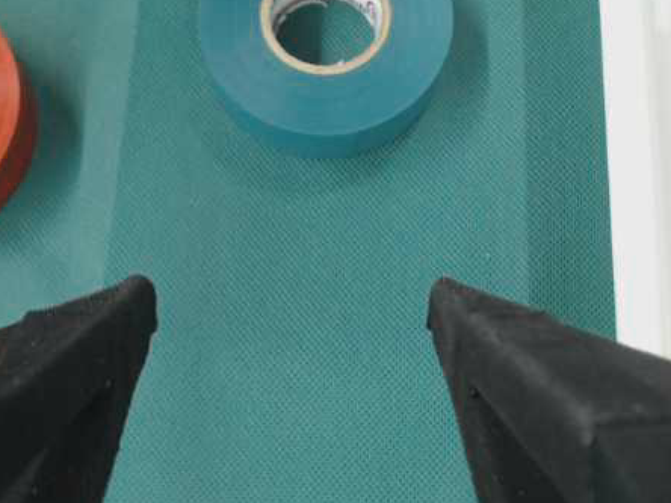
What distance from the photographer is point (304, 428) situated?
0.867 ft

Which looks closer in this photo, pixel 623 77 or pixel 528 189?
pixel 623 77

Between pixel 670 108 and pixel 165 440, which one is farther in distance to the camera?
pixel 670 108

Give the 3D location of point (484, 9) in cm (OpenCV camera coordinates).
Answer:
(4.5, -7.3, 29.9)

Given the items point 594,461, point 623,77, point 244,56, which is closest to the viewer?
point 594,461

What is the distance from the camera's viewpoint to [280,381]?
0.878 ft

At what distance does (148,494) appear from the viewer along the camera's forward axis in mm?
258

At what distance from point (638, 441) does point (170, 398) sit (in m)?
0.19

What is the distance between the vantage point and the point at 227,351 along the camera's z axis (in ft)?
0.88

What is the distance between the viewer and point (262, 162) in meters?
0.28

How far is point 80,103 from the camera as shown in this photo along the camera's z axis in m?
0.29

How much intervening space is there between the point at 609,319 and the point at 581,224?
2.8cm

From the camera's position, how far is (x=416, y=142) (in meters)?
0.29

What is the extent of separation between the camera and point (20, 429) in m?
0.10

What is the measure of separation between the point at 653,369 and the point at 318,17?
212 millimetres

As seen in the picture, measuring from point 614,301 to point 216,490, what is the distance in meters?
0.12

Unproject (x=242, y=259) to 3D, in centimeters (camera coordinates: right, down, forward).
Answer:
(-2.6, 0.2, 27.7)

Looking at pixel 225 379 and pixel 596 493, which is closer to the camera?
pixel 596 493

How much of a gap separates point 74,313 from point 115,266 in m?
0.15

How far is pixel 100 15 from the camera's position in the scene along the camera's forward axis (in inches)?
11.67

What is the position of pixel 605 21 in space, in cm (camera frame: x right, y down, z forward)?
(6.9, -5.8, 25.2)

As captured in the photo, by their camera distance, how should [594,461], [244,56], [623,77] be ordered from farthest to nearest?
[244,56] > [623,77] > [594,461]

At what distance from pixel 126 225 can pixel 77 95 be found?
0.142ft
